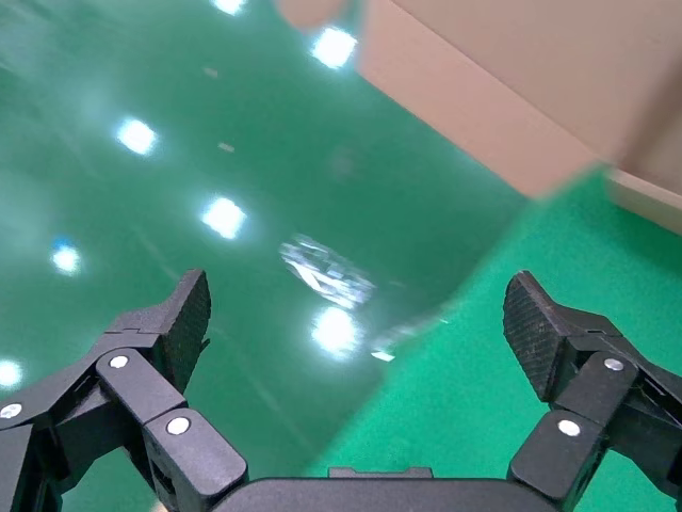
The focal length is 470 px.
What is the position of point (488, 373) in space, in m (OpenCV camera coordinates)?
(0.096, 0.077, 0.303)

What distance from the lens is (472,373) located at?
0.306 metres

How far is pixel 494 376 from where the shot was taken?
0.301 m

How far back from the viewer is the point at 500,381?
0.299m

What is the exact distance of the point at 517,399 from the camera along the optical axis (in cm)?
29.4

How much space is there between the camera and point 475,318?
313mm

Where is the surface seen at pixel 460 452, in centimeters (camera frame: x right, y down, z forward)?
(7.7, 12.7, 29.7)

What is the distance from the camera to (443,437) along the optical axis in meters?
0.303

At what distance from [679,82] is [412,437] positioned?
0.905 feet

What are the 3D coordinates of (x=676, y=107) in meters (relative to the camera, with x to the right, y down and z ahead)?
(0.207, -0.092, 0.290)

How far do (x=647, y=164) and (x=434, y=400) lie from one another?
203mm

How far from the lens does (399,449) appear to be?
0.311m

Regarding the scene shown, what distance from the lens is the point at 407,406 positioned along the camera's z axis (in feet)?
1.036

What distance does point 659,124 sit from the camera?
0.959ft
